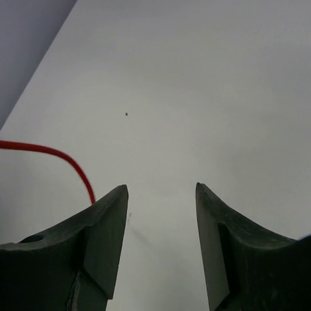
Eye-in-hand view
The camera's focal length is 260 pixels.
Operator: what depth is the spot at pixel column 25, row 32 at
Robot: Around 60.1 centimetres.
Operator: is the spot at pixel column 17, row 81 behind the spot at pixel column 71, row 99 depth-wise
Write 1 for yes and 0 for no.
Robot: 1
Operator: How far is the spot at pixel column 71, row 99 from the spot at pixel column 271, row 45?
Robot: Around 33.2 centimetres.
Operator: Depth order question: does the spot at pixel column 208, row 101 come after the spot at pixel column 13, row 33 going away from the camera? Write 1 for yes and 0 for no.
Robot: 0
Operator: What distance separates the spot at pixel column 271, row 45 from the camera?
Robot: The spot at pixel column 271, row 45 sits about 26.8 centimetres away.
